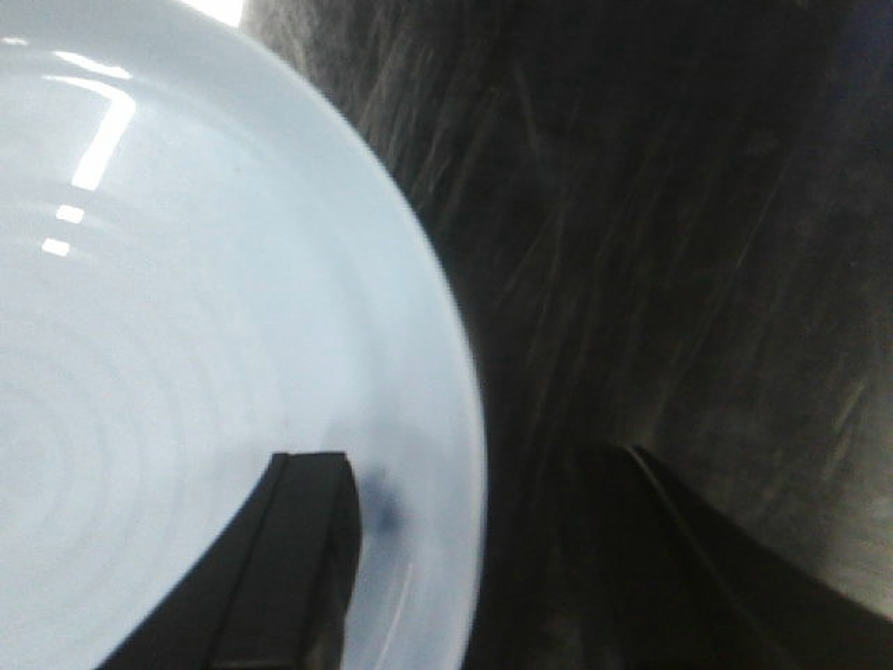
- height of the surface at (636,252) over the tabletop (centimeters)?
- 0.0 cm.
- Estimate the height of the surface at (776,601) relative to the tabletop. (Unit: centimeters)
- 6.7 cm.
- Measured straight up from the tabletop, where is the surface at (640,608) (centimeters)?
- 6.6 cm.
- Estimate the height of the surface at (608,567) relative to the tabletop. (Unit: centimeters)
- 5.9 cm.
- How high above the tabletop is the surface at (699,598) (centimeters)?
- 6.5 cm.
